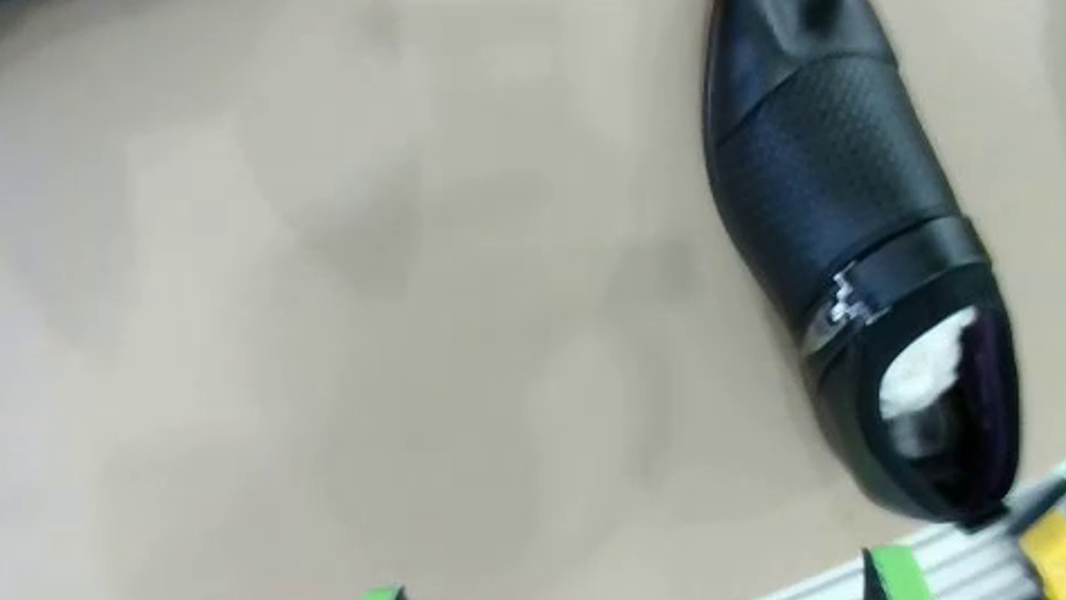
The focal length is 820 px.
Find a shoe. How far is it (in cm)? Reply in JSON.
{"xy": [835, 198], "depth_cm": 30.9}
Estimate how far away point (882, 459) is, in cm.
32.5
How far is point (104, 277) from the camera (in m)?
0.31
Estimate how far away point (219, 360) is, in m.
0.33
